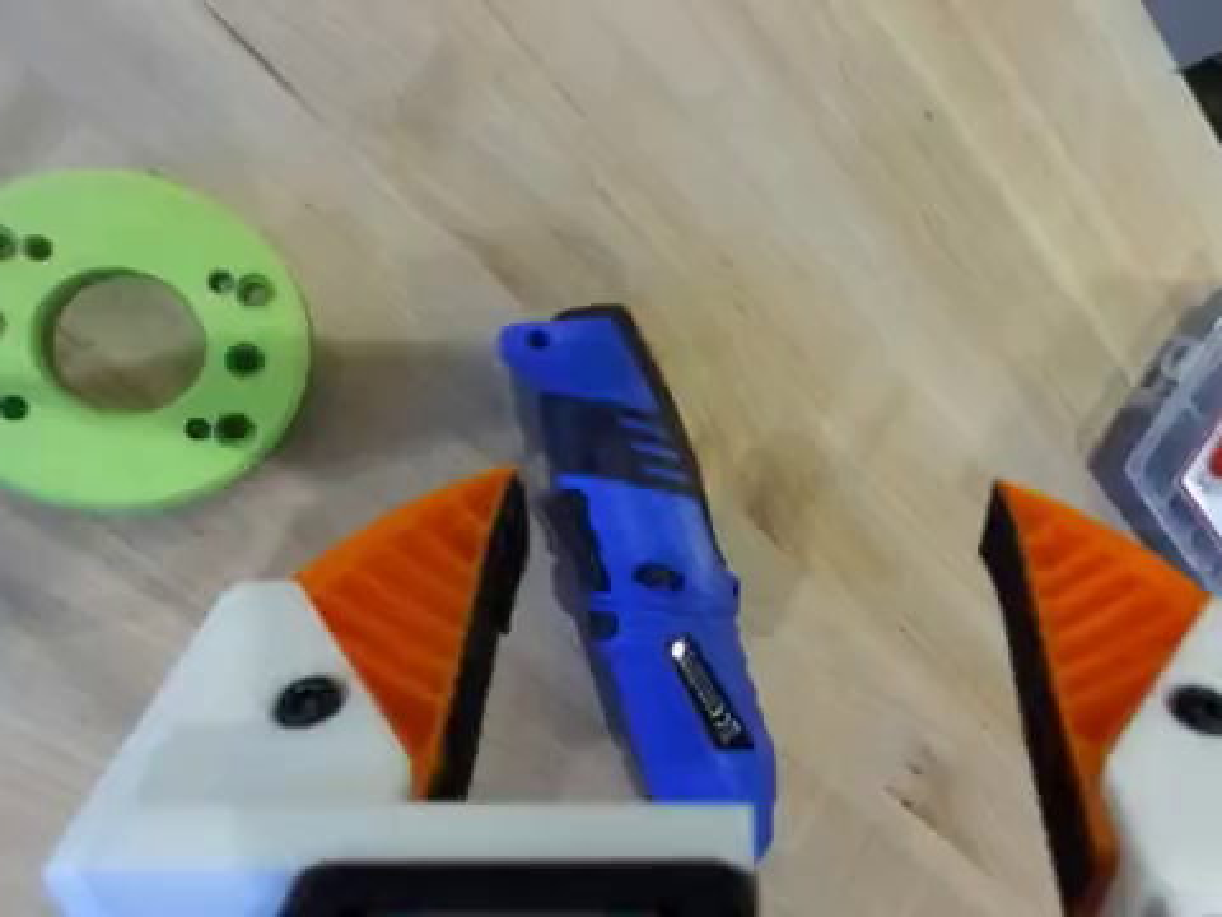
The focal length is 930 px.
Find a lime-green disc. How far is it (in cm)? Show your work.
Pixel: (62, 230)
Endpoints: (113, 171), (113, 508)
Size in pixels = 508 - 171 = 337 px
Actual size ≈ 8.7 cm
Distance = focal length × actual size / size in pixels = 930 × 8.7 / 337 = 24.0 cm
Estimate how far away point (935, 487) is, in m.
0.405
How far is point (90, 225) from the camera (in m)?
0.237
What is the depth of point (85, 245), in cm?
23.7
